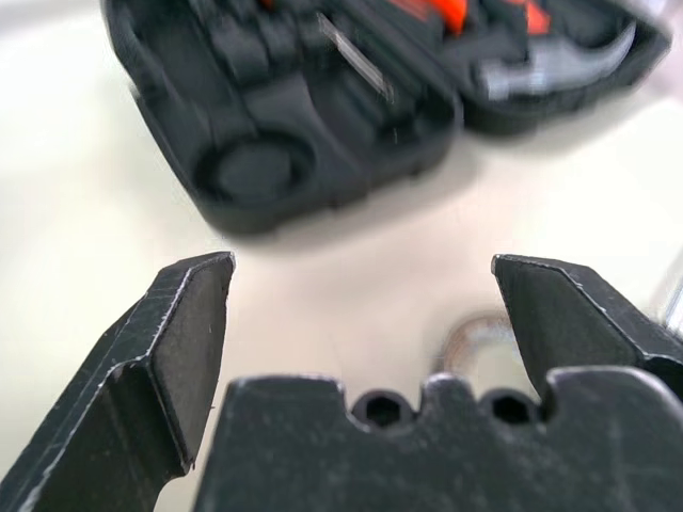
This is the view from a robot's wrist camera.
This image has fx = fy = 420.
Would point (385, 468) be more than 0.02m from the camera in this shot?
yes
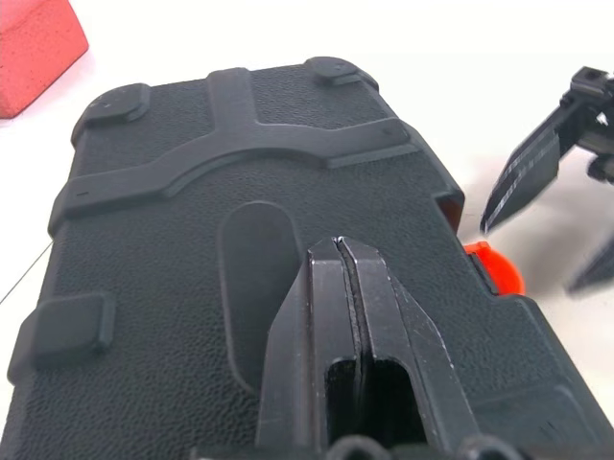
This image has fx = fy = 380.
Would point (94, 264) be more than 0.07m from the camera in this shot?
yes
